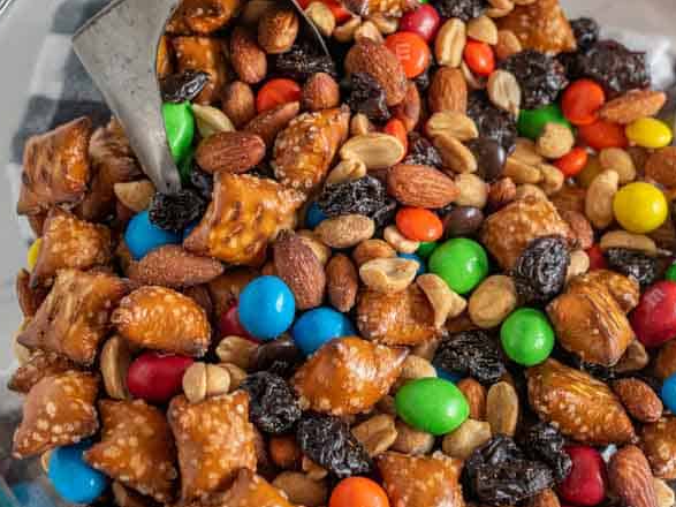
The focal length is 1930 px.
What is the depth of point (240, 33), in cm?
58.0
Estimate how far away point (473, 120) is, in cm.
59.4
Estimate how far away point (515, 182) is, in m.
0.588
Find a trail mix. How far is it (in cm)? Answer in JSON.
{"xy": [379, 299], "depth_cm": 55.2}
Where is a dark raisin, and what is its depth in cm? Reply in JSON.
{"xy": [504, 474], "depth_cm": 53.6}
